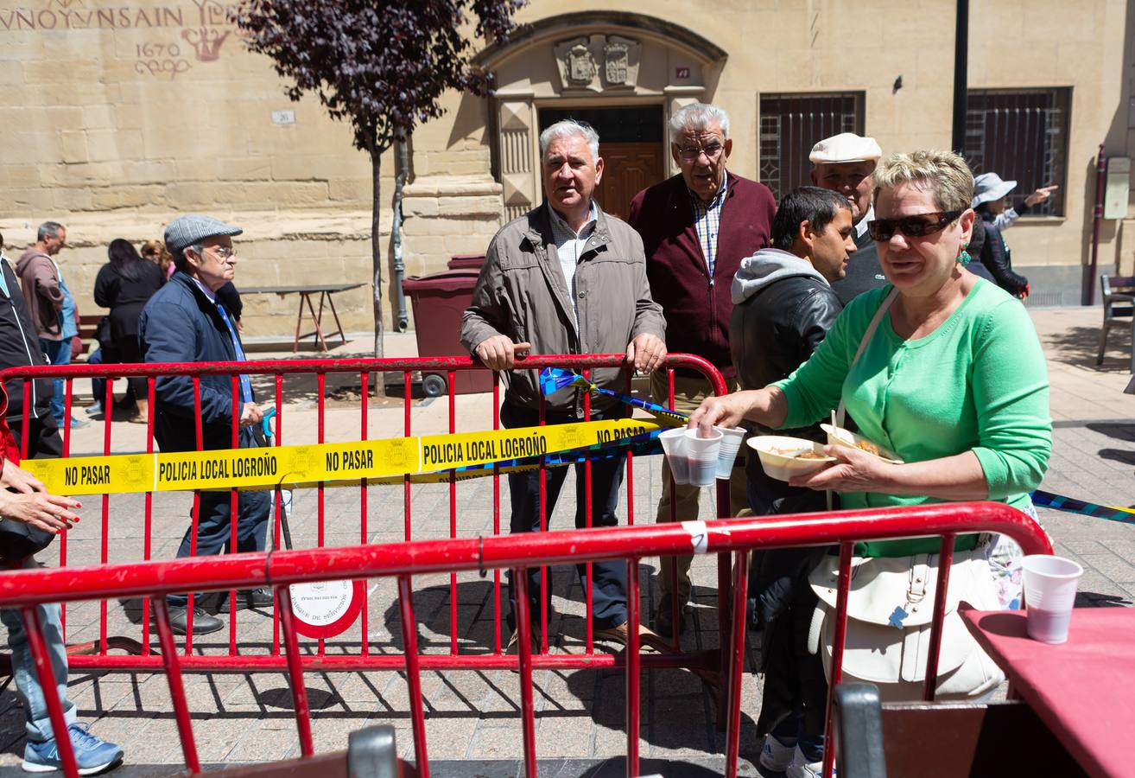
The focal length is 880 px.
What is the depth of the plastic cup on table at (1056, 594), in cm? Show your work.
Opposite edges: (1052, 555), (1052, 644)
Physical span ≈ 17.0 cm
Span in pixels = 644 - 555 = 89 px
Distance from the camera = focal length * physical span / span in pixels = 880 * 17.0 / 89 = 168.1 cm
